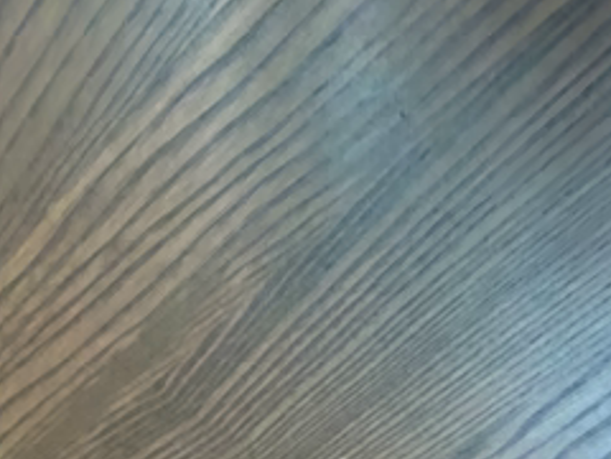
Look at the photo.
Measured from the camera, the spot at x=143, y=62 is 262 millimeters away.
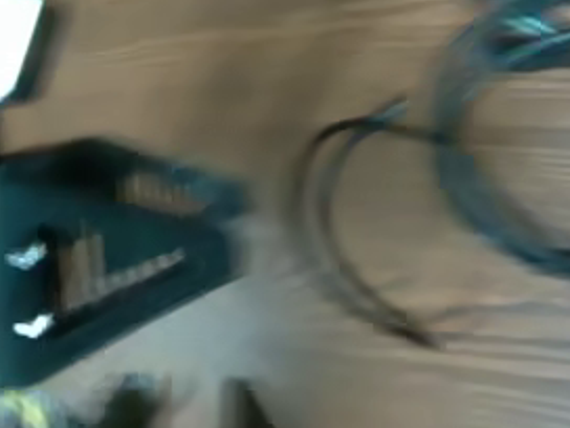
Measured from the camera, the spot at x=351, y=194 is 437 millimeters away.
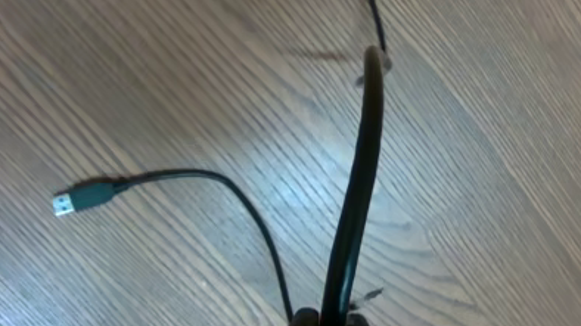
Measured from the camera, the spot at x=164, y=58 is 332 millimeters away.
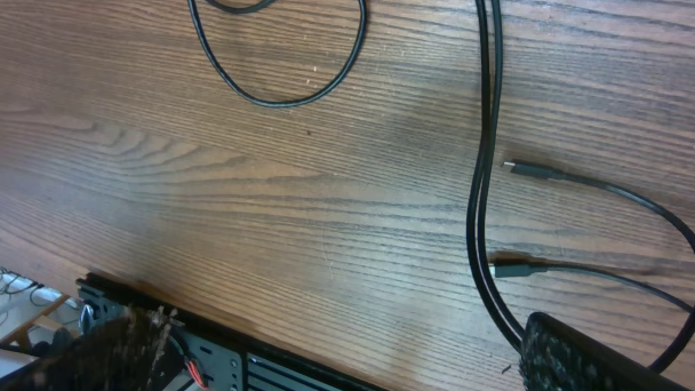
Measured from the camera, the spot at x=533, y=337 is 92 millimeters away.
